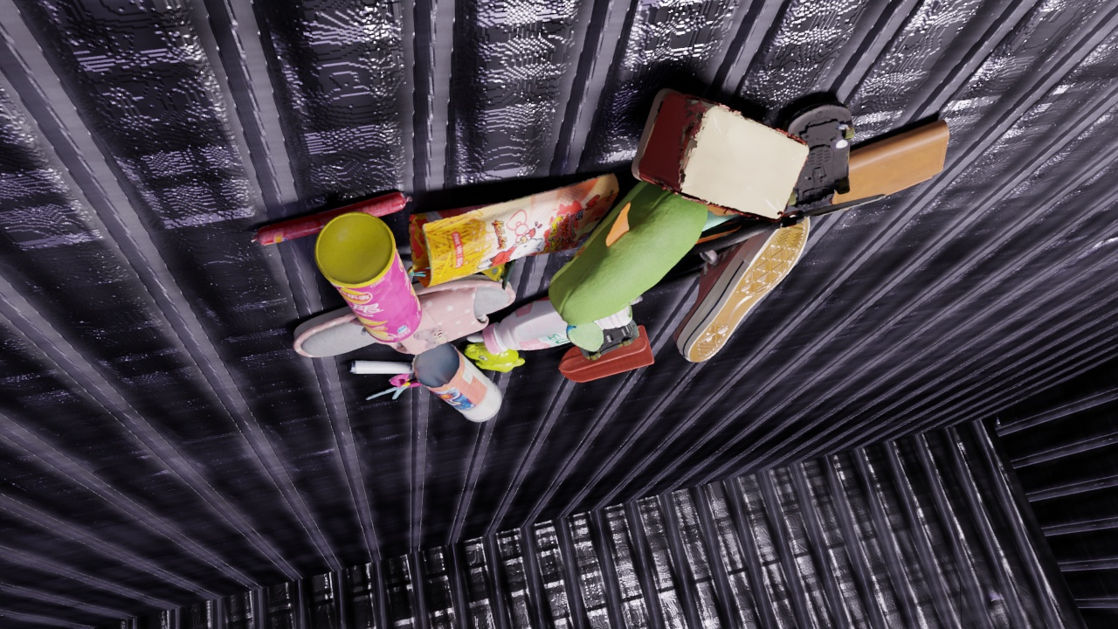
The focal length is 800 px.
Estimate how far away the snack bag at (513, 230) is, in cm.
82.4
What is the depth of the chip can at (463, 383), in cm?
118.0
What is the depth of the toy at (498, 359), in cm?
116.6
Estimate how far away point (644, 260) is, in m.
0.797
